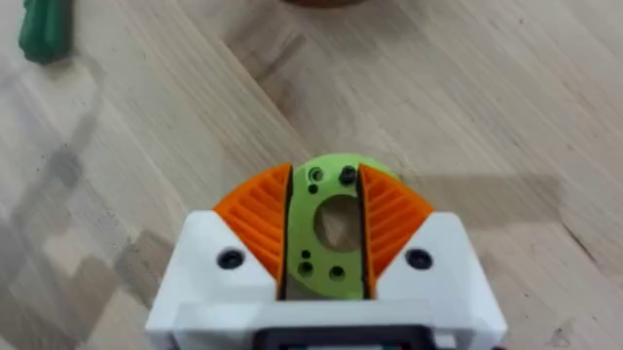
(1) Distance between the surface at (526, 157) and the surface at (80, 86) please
Give it in inches. Return JSON.
Solution: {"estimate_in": 12.2}
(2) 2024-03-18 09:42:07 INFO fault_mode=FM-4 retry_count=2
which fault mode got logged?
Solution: FM-4
(3) Calculate the distance from the surface at (136, 243) to the surface at (352, 66). Give it in inches. Return JSON.
Solution: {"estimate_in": 7.5}
(4) Could you estimate how far the small lime-green disc located at (330, 219) is from the camera in inches? Return JSON.
Solution: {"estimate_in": 9.1}
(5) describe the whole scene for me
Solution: A white gripper with two orange ribbed fingers reaches in from the bottom of the frame, with a lime-green round part with holes between the fingers. Below is a light wood-grain surface with some soft shadows. A green object is partly visible at the top left, and the edge of a brown object shows at the top.
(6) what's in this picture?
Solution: A wrist or hand-held camera view of a white gripper with ribbed orange fingers and a lime-green disc between them, over a pale wooden surface.
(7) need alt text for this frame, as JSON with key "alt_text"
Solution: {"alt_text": "Gripper with orange ribbed fingers and a lime-green ring-shaped part between them, above a light wood surface"}
(8) In the actual world, the small lime-green disc located at (330, 219) is how far from the surface at (23, 283) in inches? Return JSON.
Solution: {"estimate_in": 8.9}
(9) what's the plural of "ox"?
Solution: Oxen
